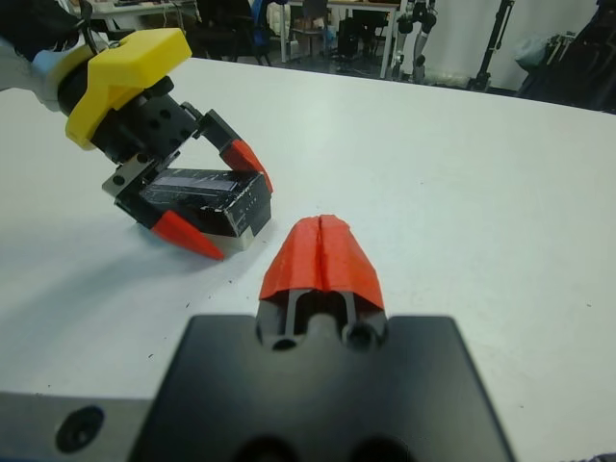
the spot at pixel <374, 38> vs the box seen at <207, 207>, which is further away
the spot at pixel <374, 38>
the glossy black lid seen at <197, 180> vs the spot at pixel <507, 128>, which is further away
the spot at pixel <507, 128>
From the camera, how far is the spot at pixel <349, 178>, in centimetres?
approximately 31.5 centimetres
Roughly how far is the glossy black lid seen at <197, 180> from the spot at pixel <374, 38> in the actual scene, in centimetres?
approximately 374.0 centimetres
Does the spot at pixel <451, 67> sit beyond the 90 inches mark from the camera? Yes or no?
yes
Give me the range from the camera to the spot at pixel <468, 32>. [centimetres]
approximately 270.9 centimetres
